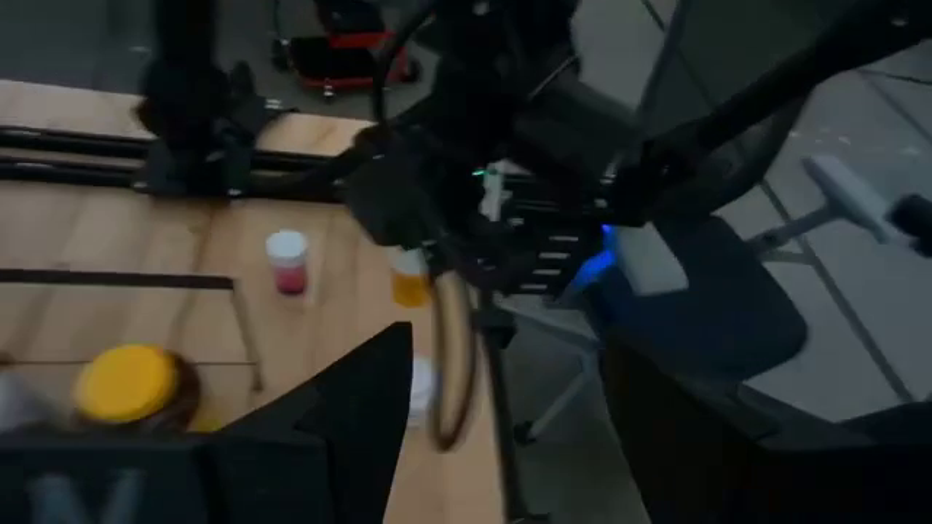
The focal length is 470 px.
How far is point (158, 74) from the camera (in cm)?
48.0
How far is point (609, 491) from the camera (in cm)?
127.7
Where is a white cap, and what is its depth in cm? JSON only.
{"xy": [286, 245], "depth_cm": 49.2}
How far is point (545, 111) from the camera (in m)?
0.279
